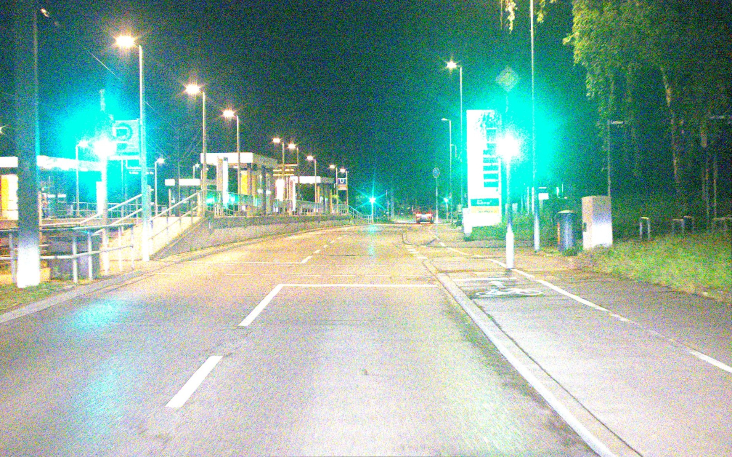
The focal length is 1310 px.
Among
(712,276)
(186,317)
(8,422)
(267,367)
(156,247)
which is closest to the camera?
(8,422)

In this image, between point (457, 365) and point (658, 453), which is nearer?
point (658, 453)

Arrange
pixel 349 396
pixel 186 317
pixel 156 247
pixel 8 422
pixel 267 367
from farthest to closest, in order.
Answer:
pixel 156 247 > pixel 186 317 > pixel 267 367 > pixel 349 396 > pixel 8 422

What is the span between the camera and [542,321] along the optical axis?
14937 mm

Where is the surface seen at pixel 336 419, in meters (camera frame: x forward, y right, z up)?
(8.80, -0.18, -1.31)

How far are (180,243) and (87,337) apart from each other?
65.8ft

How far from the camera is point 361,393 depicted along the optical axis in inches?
390

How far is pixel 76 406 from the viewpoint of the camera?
9.13 meters

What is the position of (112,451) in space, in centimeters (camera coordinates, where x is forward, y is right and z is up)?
(766, -147, -133)

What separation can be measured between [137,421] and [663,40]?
25531 millimetres

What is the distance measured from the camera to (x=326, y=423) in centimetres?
865

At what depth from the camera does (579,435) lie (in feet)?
27.4

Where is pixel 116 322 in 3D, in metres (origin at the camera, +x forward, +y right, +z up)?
(15.06, -2.85, -1.13)

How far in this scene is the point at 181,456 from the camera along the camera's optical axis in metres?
7.58

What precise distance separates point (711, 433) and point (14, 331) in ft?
28.0

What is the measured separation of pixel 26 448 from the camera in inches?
301

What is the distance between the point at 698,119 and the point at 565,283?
53.7 feet

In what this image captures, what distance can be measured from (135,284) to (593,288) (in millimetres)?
7558

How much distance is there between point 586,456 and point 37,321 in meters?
9.06

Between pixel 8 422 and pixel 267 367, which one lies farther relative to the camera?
pixel 267 367

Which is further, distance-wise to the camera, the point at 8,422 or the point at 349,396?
the point at 349,396

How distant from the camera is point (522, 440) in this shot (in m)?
8.29

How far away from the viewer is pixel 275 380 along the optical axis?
1059cm
